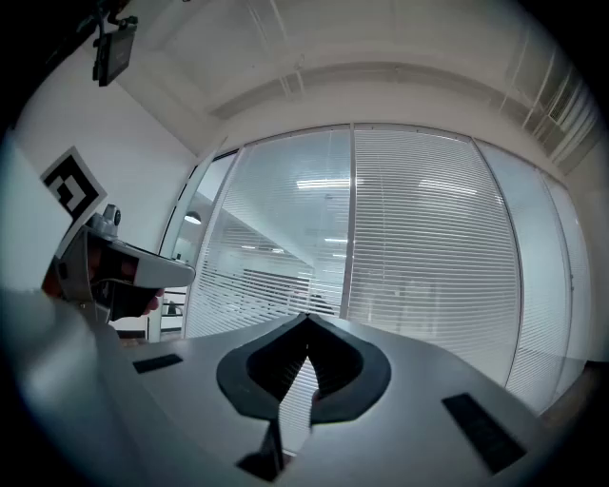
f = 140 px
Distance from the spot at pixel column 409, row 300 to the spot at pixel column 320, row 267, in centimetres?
It comes to 42 centimetres.

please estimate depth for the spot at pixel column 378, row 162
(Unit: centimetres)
Approximately 75 centimetres.

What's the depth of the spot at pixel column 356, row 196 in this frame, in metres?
About 0.73 metres from the camera.

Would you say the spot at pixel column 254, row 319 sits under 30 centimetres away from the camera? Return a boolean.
False

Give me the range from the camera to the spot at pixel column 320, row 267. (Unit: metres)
Around 0.67 metres.

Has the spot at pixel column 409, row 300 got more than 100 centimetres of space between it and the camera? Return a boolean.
False

